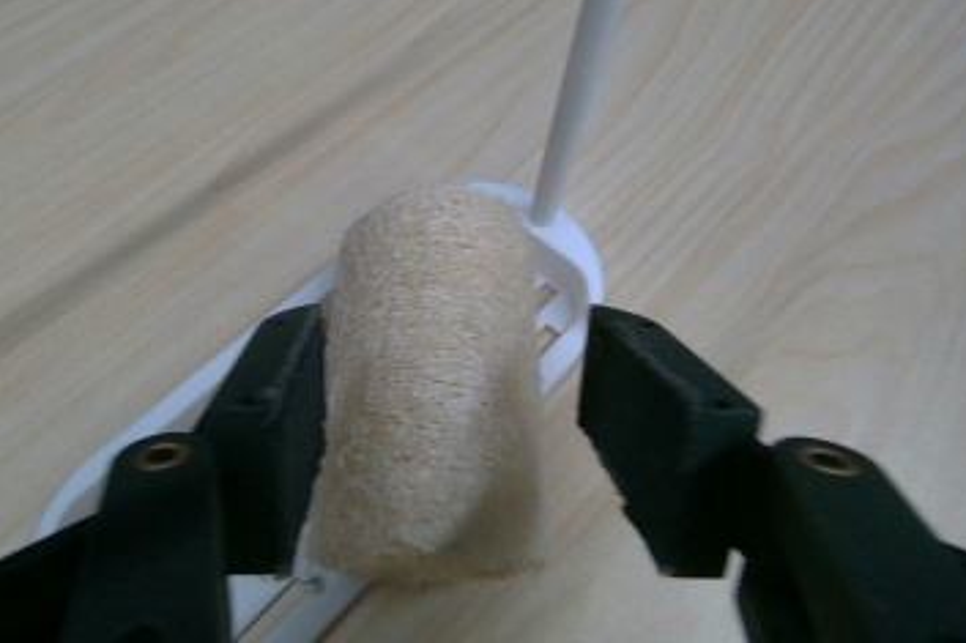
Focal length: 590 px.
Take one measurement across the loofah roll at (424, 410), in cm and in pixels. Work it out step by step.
Physical span ≈ 8.2 cm
Edges: (424, 190), (424, 581)
Apparent span = 581 - 190 = 391 px
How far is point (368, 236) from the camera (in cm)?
13.6
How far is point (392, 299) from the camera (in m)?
0.123
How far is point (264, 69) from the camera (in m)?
0.229
